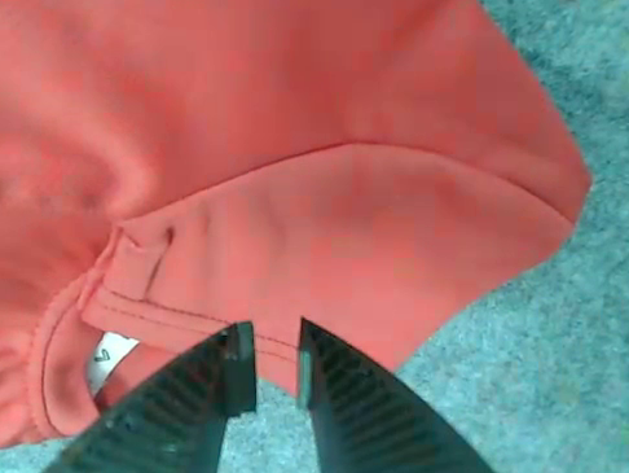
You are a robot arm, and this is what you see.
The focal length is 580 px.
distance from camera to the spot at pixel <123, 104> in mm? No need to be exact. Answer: 99
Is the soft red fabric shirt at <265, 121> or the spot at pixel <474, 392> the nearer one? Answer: soft red fabric shirt at <265, 121>
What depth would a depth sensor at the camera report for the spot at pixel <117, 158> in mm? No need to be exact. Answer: 104
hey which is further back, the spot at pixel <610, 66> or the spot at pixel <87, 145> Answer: spot at pixel <610, 66>
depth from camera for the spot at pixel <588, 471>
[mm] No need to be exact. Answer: 211
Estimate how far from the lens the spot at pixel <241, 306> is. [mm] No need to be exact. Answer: 160
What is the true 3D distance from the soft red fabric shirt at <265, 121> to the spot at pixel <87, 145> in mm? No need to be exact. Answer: 36
